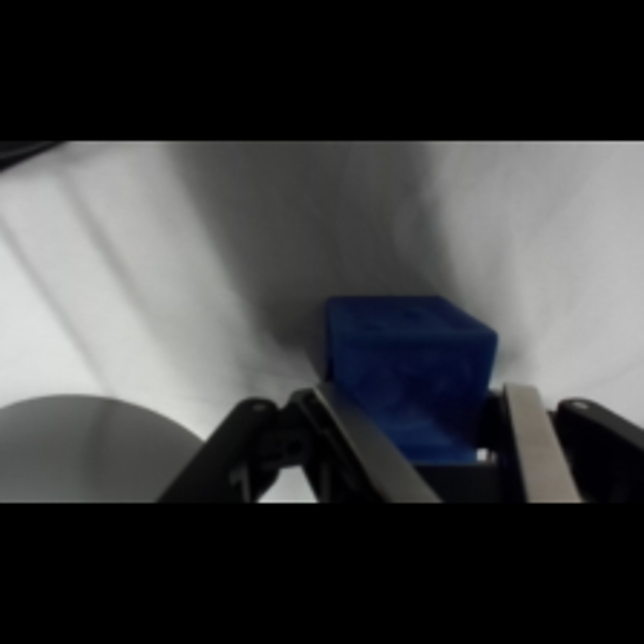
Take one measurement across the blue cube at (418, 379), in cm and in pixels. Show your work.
True size ≈ 5.1 cm
Edges: (334, 379), (487, 379)
Size in pixels = 487 - 334 = 153 px
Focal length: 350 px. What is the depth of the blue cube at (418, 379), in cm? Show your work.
Distance from the camera = focal length × true size / size in pixels = 350 × 5.1 / 153 = 11.7 cm
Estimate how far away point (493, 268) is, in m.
0.160
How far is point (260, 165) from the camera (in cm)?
14.5
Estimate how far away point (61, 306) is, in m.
0.160
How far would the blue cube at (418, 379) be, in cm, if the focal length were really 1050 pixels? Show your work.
Distance from the camera = focal length × true size / size in pixels = 1050 × 5.1 / 153 = 35.0 cm
